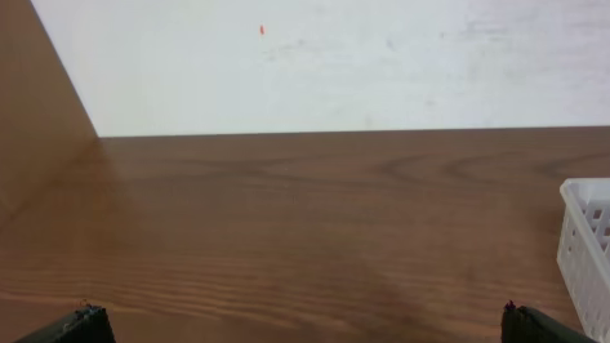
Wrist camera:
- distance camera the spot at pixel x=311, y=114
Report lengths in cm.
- Maybe 66.6 centimeters.
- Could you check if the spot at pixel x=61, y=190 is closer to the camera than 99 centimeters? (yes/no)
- Yes.
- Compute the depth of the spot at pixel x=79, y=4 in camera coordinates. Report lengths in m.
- That's 0.629 meters.
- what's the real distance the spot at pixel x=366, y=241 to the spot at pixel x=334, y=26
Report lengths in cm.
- Best guess: 29.8 centimeters.
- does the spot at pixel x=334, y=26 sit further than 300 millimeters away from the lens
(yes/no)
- Yes.
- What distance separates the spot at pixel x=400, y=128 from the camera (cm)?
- Depth: 65.2 centimeters.
